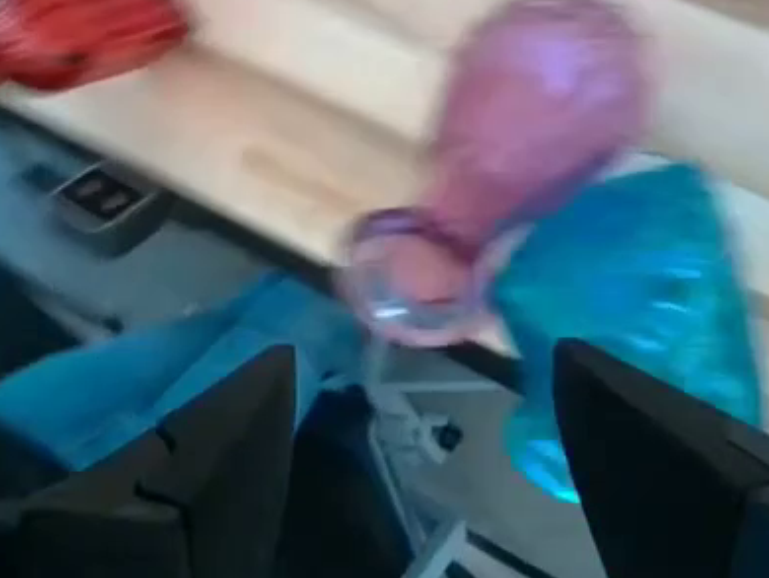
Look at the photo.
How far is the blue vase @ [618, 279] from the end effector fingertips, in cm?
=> 9.4
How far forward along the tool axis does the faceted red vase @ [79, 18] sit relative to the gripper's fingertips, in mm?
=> 187
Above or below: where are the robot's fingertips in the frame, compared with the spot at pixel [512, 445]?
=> above
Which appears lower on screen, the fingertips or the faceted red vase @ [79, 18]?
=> the fingertips
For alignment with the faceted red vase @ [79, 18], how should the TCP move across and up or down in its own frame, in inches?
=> left: 5.1, then up: 2.2
